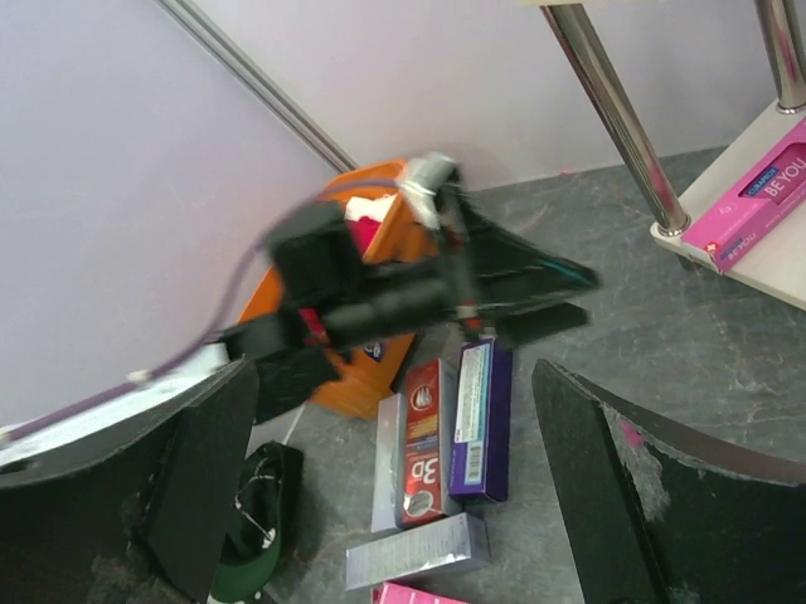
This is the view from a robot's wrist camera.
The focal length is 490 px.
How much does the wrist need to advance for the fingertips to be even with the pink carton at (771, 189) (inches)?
9.9 inches
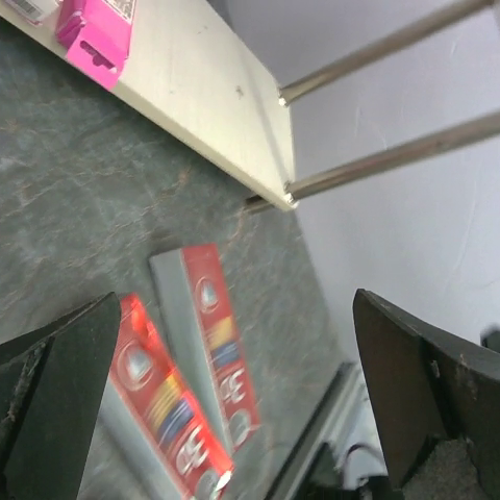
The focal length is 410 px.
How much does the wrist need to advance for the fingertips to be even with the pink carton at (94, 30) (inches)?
8.0 inches
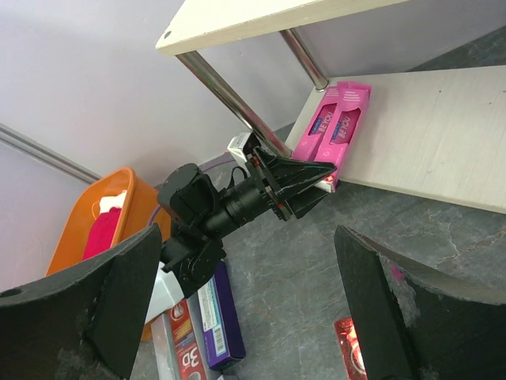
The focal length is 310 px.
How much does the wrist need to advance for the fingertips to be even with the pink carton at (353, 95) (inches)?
13.9 inches
